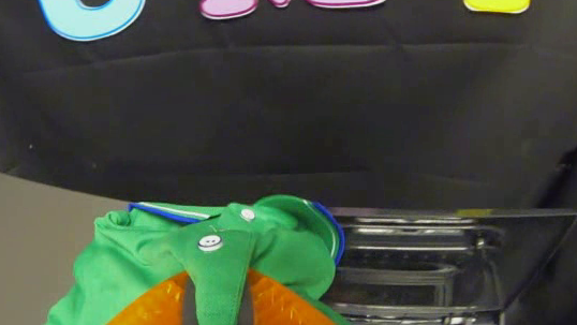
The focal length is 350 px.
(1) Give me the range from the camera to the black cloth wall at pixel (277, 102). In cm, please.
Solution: 73.6 centimetres
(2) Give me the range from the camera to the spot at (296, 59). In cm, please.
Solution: 67.1 centimetres
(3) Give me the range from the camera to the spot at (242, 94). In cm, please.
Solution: 73.3 centimetres
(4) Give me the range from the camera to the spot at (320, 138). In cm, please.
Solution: 78.4 centimetres
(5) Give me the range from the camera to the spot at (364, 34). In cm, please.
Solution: 62.5 centimetres
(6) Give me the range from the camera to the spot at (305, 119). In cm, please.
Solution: 75.6 centimetres
